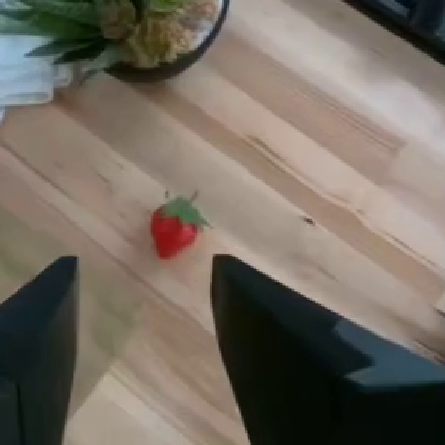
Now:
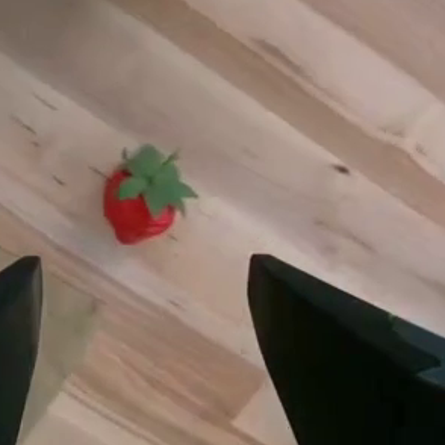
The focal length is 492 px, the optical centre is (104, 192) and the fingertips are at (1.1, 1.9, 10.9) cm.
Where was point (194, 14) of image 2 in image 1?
[210, 118]
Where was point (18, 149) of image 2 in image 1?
[98, 193]
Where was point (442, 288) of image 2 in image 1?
[388, 312]
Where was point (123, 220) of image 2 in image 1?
[161, 239]
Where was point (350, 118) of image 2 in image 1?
[312, 188]
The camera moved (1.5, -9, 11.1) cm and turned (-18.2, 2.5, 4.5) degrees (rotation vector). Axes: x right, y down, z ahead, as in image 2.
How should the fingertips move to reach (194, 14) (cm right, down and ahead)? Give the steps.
Same point in image 1: (210, 118)
Lens distortion: small
With the camera's turn undone = (210, 118) rotated by (18.2, -2.5, -4.5) degrees = (185, -63)
Parallax in y = -63 - 14 = -77 px
Pixels from centre = -63 - 192 = -255 px
Depth = (focal length * move down - pixels from centre * move ahead) / parallax = (492 * (-9) - (-255) * 11.1) / (-77) = (-4428 - (-2830.5)) / (-77) = -1597.5 / (-77) = 20.7 cm
Right of the camera = (x - centre x) * depth / focal length = (194 - 104) * 20.7 / 492 = 3.8 cm
Down from the camera = (y - centre y) * depth / focal length = (14 - 192) * 20.7 / 492 = -7.5 cm
Offset = (right, down, depth) - fingertips = (3.8, -7.5, 20.7) - (1.1, 1.9, 10.9) = (2.7, -9.4, 9.8) cm
If I closed now, would that point be between the fingertips? no
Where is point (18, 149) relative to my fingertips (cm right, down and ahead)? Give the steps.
Same point in image 1: (98, 193)
Lens distortion: small
With the camera's turn undone = (98, 193) rotated by (18.2, -2.5, -4.5) degrees = (69, 33)
Parallax in y = 33 - 149 = -116 px
Pixels from centre = 33 - 192 = -159 px
Depth = (focal length * move down - pixels from centre * move ahead) / parallax = (492 * (-9) - (-159) * 11.1) / (-116) = (-4428 - (-1764.9)) / (-116) = -2663.1 / (-116) = 23.0 cm
Right of the camera = (x - centre x) * depth / focal length = (18 - 104) * 23.0 / 492 = -4.0 cm
Down from the camera = (y - centre y) * depth / focal length = (149 - 192) * 23.0 / 492 = -2.0 cm
Offset = (right, down, depth) - fingertips = (-4.0, -2.0, 23.0) - (1.1, 1.9, 10.9) = (-5.1, -3.9, 12.1) cm
If I closed now, would that point be between the fingertips? no
